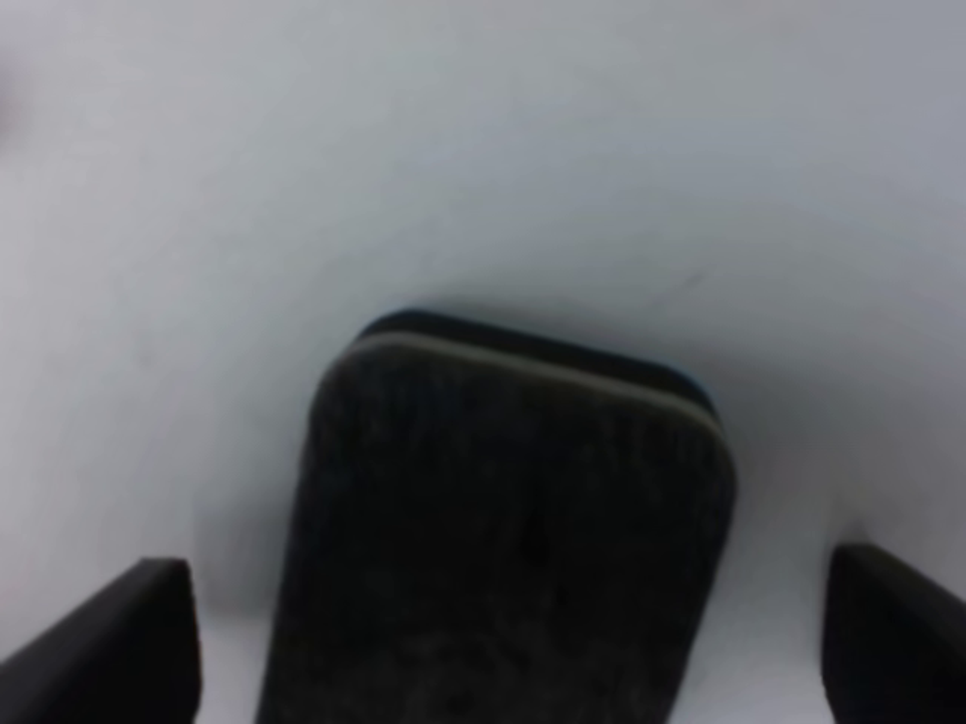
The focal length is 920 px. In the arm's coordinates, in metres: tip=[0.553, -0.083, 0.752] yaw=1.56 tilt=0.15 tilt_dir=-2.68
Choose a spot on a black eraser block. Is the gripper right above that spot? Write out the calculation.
Black eraser block: pixel (506, 527)
Where the gripper would land: (506, 594)
Error right in the image ≈ 0.000 m
Error up in the image ≈ 0.012 m
Image right, in the arm's axes = (cos(yaw), sin(yaw)) = (cos(1.56), sin(1.56)) = (0.011, 1.000)
Image up, in the arm's axes = (-sin(yaw), cos(yaw)) = (-1.000, 0.011)
Move = error right * image right + error up * image up = 0.000 * (0.011, 1.000) + 0.012 * (-1.000, 0.011) = (-0.012, 0.000) m
Target = tip + move = (0.553, -0.083) + (-0.012, 0.000) = (0.541, -0.083) m
Length of the move = sqrt((-0.012)^2 + 0.000^2) = 0.012 m
Lined up (within 0.02 m)? 0.012 < 0.02, so yes
